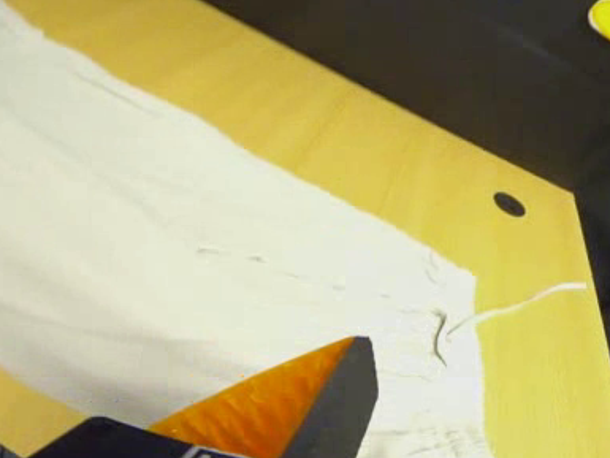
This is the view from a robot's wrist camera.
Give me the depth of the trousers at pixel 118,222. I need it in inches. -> 15.9 in
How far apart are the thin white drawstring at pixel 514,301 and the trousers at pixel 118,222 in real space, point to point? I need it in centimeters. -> 38.9 cm
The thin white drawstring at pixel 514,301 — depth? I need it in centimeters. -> 49.4 cm
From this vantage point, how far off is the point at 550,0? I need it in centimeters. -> 52.3 cm
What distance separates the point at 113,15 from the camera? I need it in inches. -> 26.3 in
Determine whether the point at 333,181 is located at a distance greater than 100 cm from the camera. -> No
